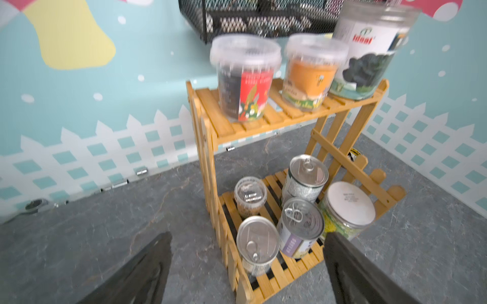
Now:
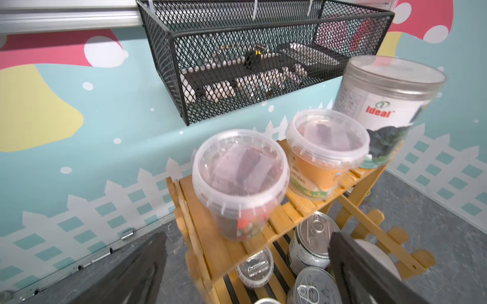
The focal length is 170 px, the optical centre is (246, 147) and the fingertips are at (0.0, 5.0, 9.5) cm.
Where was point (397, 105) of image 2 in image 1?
[378, 31]
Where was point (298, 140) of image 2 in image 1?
[292, 47]
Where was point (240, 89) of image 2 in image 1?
[251, 26]
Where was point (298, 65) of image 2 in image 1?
[304, 17]
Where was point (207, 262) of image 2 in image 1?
[215, 129]
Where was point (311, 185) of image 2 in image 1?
[300, 94]
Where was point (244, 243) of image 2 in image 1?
[244, 124]
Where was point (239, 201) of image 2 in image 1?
[243, 58]
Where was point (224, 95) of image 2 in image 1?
[237, 28]
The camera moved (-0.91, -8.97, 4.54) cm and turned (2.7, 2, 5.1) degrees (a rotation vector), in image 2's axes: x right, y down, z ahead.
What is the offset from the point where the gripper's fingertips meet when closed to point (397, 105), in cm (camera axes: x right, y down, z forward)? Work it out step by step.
Same point in image 1: (378, 31)
Lens distortion: small, but non-square pixels can throw off triangulation
Depth by eye ~ 15.7 cm
Right of the camera ~ 14.0 cm
Down from the camera ~ -3.7 cm
Offset = (right, down, depth) - fingertips = (14.0, -3.7, 15.7) - (0.0, 5.0, 9.5) = (14.0, -8.7, 6.2) cm
Between the fingers? no
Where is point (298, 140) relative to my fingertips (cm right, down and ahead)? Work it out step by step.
Same point in image 1: (292, 47)
Lens distortion: small, but non-square pixels can throw off triangulation
Depth by eye ~ 14.2 cm
Right of the camera = (x - centre x) * depth / focal length = (298 - 246) * 14.2 / 170 = 4.3 cm
Down from the camera = (y - centre y) * depth / focal length = (140 - 147) * 14.2 / 170 = -0.6 cm
Offset = (right, down, depth) - fingertips = (4.3, -0.6, 14.2) - (0.0, 5.0, 9.5) = (4.3, -5.6, 4.7) cm
Between the fingers? no
